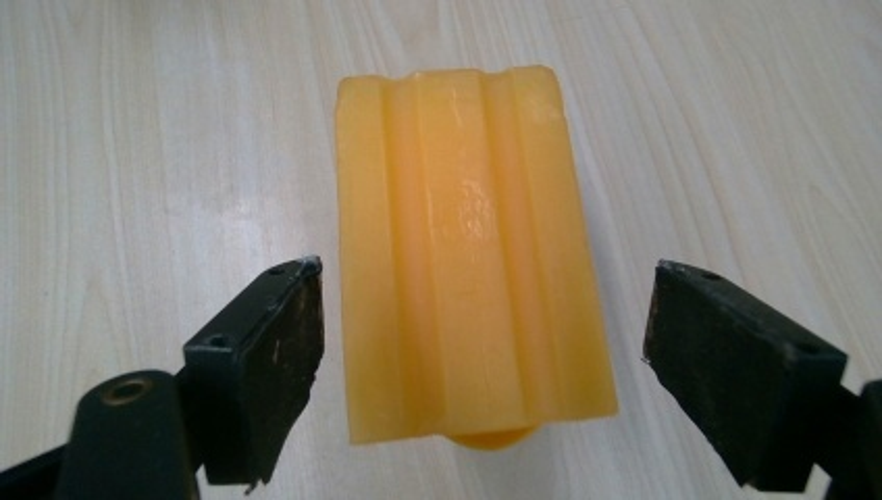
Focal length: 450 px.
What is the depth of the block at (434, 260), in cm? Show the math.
Real size ≈ 7.0 cm
Edge pixels: (342, 267), (589, 251)
Size in the image = √((589 - 342)² + (267 - 251)²) = 248 px
Distance from the camera = focal length · real size / size in the image = 450 · 7.0 / 248 = 12.7 cm
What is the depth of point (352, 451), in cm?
19.3
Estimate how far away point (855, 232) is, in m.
0.224
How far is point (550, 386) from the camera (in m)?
0.117
